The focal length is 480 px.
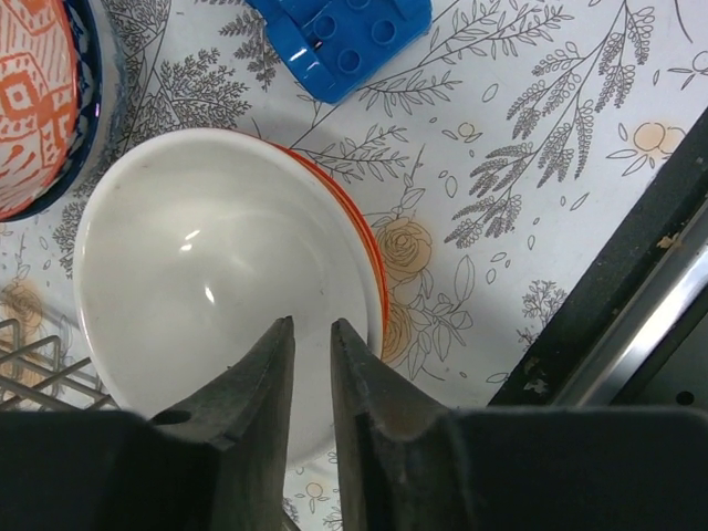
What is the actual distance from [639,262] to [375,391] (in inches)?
6.66

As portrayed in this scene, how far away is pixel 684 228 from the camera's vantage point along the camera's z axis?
20.4 cm

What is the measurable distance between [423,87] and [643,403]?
6.20 inches

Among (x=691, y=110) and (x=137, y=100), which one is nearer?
(x=691, y=110)

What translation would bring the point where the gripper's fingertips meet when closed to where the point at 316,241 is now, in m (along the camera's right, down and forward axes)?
(-0.002, -0.029, 0.041)

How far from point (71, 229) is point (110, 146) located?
7.8 cm

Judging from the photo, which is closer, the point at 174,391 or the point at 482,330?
the point at 174,391

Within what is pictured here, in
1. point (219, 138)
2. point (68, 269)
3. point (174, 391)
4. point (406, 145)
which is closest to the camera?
point (219, 138)

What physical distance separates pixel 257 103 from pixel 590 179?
0.14 meters

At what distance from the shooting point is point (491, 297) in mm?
214

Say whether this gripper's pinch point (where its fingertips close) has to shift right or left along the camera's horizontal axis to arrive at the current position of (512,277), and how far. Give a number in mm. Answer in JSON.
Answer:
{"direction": "right", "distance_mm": 81}

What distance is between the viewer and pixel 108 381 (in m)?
0.17

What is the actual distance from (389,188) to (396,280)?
4.1 cm

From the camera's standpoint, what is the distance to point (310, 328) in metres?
0.20

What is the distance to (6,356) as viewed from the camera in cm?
23.5

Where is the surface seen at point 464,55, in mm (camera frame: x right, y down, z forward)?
(43, -84, 196)

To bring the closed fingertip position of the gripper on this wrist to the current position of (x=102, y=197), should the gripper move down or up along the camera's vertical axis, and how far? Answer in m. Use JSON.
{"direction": "up", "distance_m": 0.043}

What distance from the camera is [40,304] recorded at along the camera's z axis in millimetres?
257

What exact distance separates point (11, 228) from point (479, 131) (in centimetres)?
24.9

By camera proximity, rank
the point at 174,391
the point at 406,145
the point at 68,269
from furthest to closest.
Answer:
the point at 68,269
the point at 406,145
the point at 174,391

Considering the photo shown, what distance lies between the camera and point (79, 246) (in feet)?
0.52

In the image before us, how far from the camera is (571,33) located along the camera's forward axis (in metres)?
0.19

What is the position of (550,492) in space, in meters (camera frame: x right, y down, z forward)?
(0.012, 0.014, 0.031)

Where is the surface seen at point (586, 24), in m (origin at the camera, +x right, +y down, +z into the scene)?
(0.087, -0.090, 0.187)

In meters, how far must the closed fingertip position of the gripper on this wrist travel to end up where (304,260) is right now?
0.05

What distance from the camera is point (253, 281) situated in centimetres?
20.1

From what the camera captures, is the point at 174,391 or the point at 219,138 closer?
the point at 219,138
